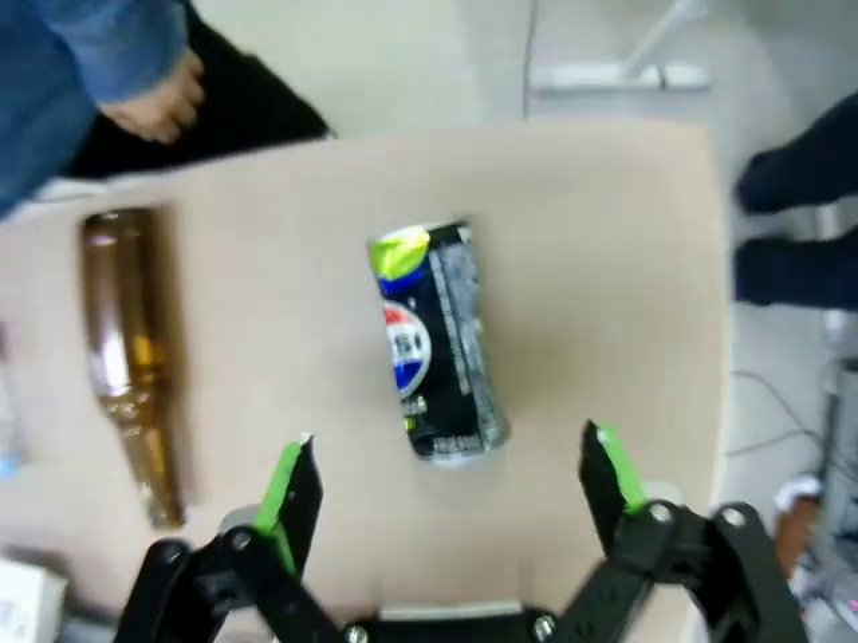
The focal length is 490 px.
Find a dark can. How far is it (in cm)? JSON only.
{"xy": [424, 267], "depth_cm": 21.6}
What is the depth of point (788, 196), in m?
0.821
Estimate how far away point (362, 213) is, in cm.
26.2
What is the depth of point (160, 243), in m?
0.271
